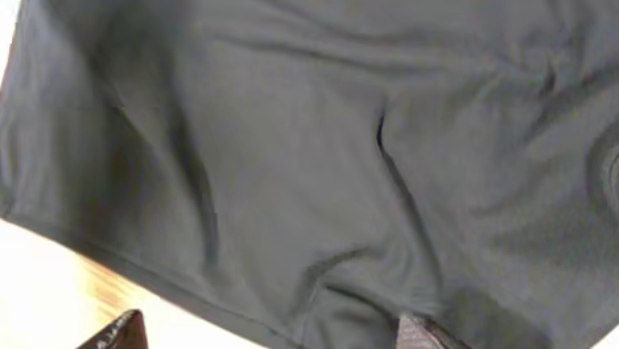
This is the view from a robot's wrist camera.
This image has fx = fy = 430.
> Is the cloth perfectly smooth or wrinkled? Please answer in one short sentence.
The cloth is wrinkled.
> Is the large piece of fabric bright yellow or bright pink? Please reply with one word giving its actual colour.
Grey
> How far is the shirt near <325, 110> located from the spot at <254, 193>?
3.3 inches
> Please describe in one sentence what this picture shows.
The picture shows a close view of a dark grey piece of fabric, apparently a garment, spread over a light surface, with the tips of a gripper visible at the bottom edge.
